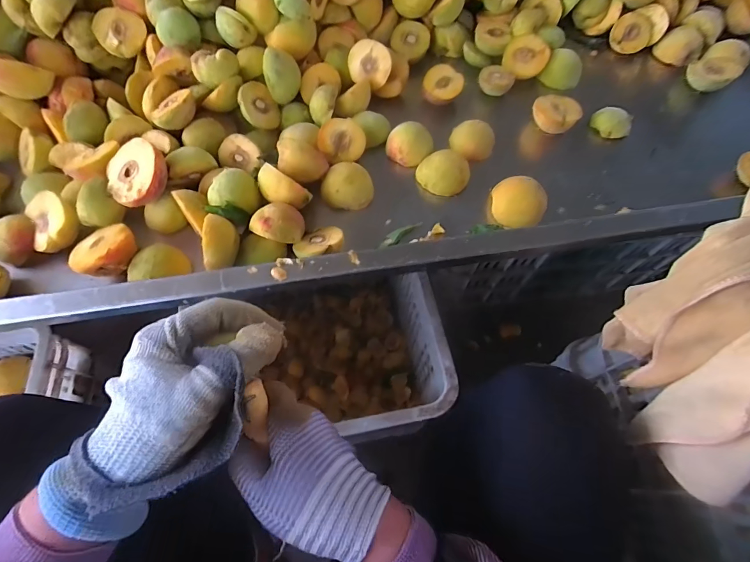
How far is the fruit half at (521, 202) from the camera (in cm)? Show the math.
Edges: (489, 202), (547, 202)
Actual size ≈ 7.0 cm
Apparent size = 547 − 489 = 58 px
Focal length ≈ 390 px
Depth = focal length × actual size ÷ apparent size = 390 × 7.0 ÷ 58 = 47.1 cm
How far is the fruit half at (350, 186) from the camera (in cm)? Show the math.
Edges: (320, 188), (374, 188)
Actual size ≈ 6.6 cm
Apparent size = 374 − 320 = 54 px
Depth = focal length × actual size ÷ apparent size = 390 × 6.6 ÷ 54 = 47.7 cm
